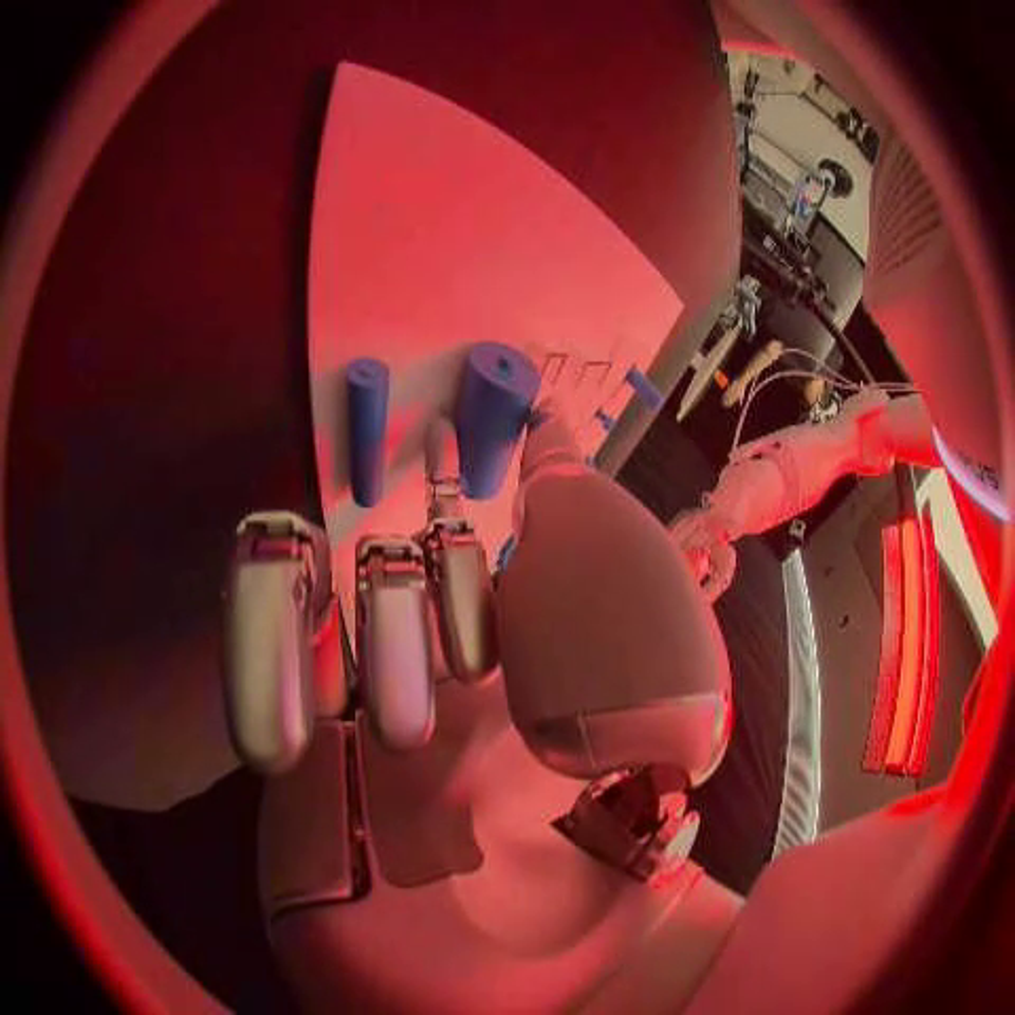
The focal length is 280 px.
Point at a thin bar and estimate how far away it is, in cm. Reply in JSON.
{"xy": [366, 421], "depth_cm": 8.7}
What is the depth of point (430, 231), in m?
0.074
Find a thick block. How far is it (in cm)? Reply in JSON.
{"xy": [493, 415], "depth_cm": 11.9}
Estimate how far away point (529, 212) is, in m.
0.091
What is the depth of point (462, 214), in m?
0.076
